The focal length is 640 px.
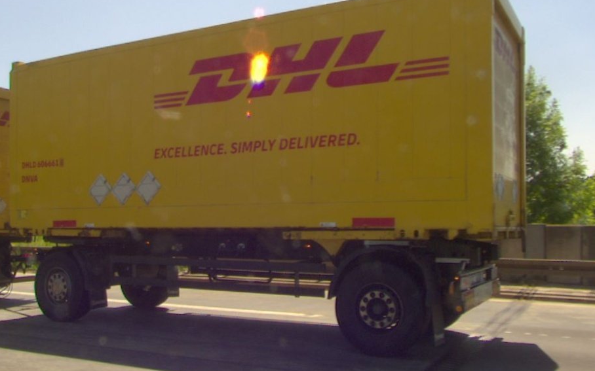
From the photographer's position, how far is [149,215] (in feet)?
28.9

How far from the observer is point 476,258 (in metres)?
7.48

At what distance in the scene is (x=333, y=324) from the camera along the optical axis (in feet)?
32.1

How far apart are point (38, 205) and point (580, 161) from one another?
15002 millimetres

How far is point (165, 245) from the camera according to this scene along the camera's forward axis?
9397mm

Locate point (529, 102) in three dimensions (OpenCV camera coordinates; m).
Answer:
(3.07, -1.06, 9.04)

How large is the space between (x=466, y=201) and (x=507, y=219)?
443mm

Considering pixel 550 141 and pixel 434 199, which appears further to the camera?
pixel 550 141

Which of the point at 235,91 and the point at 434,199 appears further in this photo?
the point at 235,91

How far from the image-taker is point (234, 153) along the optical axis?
826 centimetres

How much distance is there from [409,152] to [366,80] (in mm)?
956

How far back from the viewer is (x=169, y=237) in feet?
30.8

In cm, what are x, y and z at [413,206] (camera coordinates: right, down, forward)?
(125, 23, 725)

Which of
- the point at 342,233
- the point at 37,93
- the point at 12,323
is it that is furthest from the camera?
the point at 37,93

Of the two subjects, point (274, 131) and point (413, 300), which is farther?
point (274, 131)

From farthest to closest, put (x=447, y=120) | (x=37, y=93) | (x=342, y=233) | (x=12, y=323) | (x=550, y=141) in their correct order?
(x=550, y=141) > (x=37, y=93) > (x=12, y=323) > (x=342, y=233) > (x=447, y=120)

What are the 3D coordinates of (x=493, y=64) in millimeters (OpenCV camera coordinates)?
(1998, -1196, 6971)

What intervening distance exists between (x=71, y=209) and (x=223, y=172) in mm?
2747

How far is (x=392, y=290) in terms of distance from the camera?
738 cm

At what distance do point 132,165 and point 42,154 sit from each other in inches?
74.7

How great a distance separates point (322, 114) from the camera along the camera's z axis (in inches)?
304

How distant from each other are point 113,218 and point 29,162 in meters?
1.97

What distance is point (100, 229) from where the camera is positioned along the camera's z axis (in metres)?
9.27
